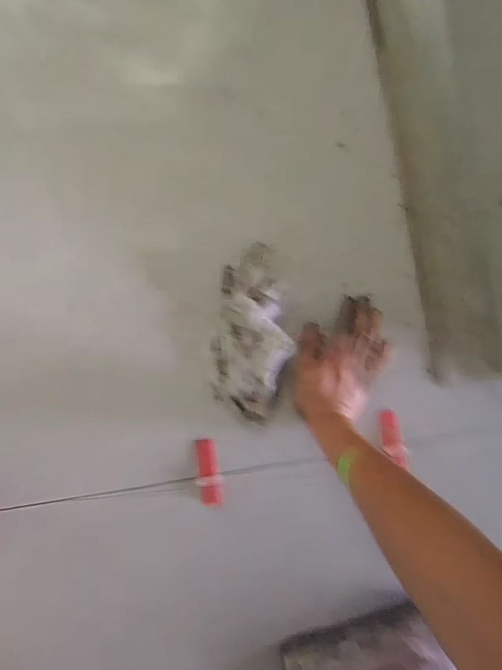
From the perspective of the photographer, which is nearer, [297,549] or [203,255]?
[203,255]

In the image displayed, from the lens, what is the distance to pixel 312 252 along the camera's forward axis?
0.519m

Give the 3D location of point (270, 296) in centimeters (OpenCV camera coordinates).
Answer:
(2.3, -4.7, 47.1)

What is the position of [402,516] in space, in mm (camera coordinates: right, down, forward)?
(138, 165, 355)

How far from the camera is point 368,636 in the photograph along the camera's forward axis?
0.512 metres

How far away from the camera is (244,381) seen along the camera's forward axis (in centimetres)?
47.5

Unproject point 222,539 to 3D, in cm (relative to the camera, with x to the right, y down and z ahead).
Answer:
(-4.3, 30.8, 58.8)

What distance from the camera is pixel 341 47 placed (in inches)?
18.41

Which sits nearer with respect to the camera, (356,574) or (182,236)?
(182,236)

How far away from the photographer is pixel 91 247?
1.535 feet

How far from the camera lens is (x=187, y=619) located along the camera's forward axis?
55.6 cm

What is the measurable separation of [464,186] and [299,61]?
27.4 cm

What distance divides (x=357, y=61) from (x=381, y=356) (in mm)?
368

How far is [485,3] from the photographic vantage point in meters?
0.506

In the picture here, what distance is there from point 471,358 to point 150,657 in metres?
0.608

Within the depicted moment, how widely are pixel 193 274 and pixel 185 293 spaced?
0.026 meters

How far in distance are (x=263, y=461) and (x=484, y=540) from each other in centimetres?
34.4

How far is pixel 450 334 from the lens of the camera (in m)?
0.566

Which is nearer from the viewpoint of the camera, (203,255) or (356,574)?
(203,255)

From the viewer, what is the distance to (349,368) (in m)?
0.494

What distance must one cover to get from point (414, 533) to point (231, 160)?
0.447 metres
